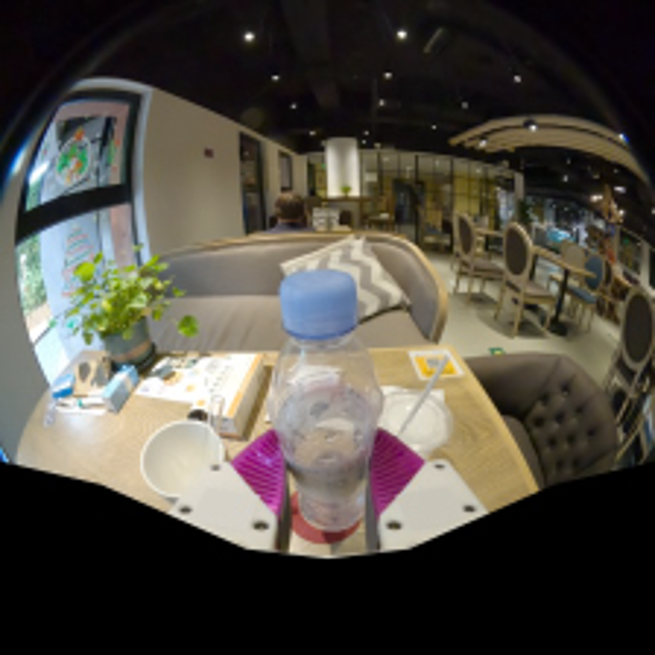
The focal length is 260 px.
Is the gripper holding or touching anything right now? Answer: The purple gripper fingers are around a clear plastic bottle with a blue cap, and appear to be holding it.
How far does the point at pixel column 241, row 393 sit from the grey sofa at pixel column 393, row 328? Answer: about 0.803 metres
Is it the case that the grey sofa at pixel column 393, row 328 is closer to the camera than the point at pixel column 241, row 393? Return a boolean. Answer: false
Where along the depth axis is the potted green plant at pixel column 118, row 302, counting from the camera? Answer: about 0.394 metres
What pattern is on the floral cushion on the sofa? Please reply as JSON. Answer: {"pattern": "zigzag", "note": "The cushion is not floral; it has a grey and white zigzag pattern."}
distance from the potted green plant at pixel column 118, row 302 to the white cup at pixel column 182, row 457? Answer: about 0.392 metres
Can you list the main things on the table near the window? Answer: Bottle, white bowl, potted plant, book or box, small packets, white dish
